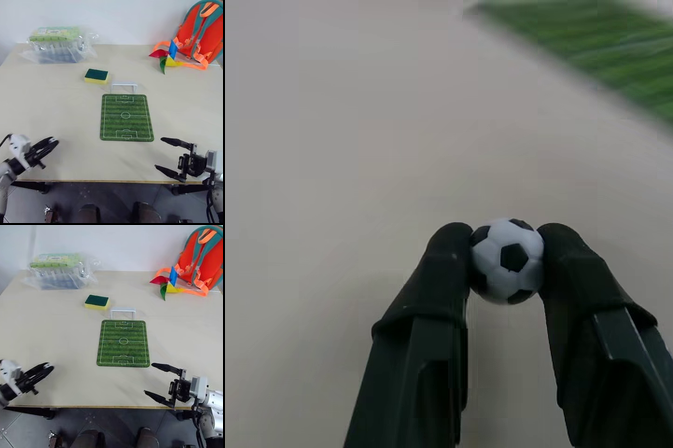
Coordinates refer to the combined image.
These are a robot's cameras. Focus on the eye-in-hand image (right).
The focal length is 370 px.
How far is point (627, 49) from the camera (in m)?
0.28
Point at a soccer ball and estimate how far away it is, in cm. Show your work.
Pixel: (505, 258)
Endpoints: (507, 219), (507, 303)
Span in pixels = 303 - 219 = 84 px
True span ≈ 2.0 cm
Depth = focal length × true span / span in pixels = 370 × 2.0 / 84 = 8.8 cm
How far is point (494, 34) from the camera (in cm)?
27.6
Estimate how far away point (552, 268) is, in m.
0.08
